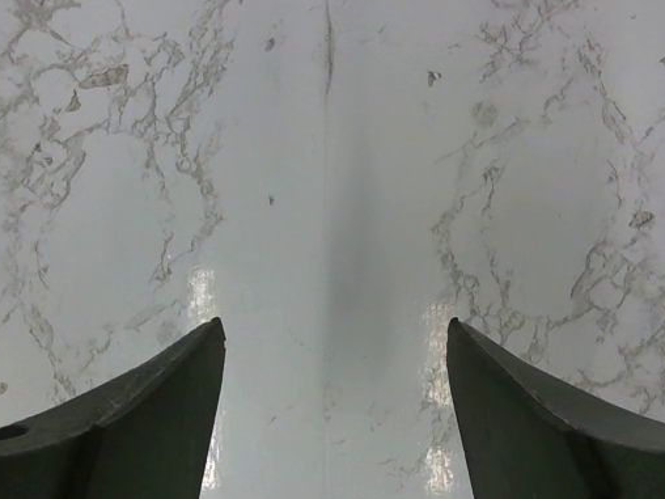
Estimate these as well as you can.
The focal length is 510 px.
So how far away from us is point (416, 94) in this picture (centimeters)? Somewhere near 26.0 centimeters.
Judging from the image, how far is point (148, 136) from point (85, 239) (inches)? I'd say 2.4 inches.
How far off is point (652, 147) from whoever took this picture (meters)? About 0.257 meters from the camera.
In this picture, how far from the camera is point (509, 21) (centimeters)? Roughly 26.1 centimeters.
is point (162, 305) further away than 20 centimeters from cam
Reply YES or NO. YES
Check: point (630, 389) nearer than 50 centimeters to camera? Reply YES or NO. YES
